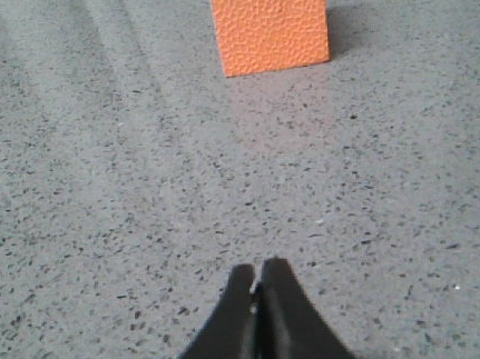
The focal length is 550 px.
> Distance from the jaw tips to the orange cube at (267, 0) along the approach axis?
20 cm in the pointing direction.
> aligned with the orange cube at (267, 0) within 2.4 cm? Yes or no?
No.
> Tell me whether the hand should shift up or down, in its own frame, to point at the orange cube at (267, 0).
Move the gripper up.
